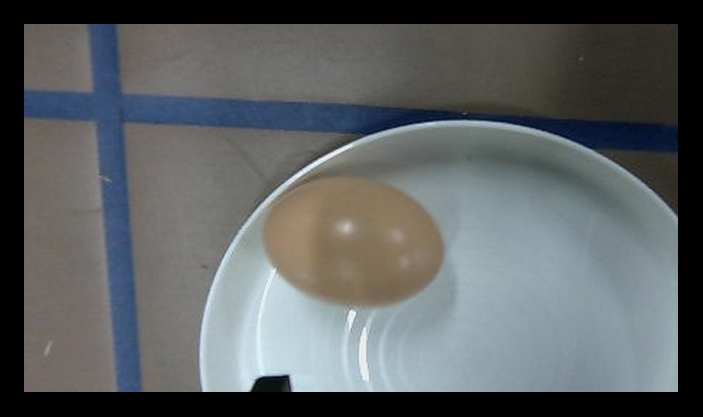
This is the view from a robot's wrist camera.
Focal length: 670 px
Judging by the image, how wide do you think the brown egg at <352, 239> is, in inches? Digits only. 1.6
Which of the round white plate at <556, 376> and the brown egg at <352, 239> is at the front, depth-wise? brown egg
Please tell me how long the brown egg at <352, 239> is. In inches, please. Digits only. 2.3
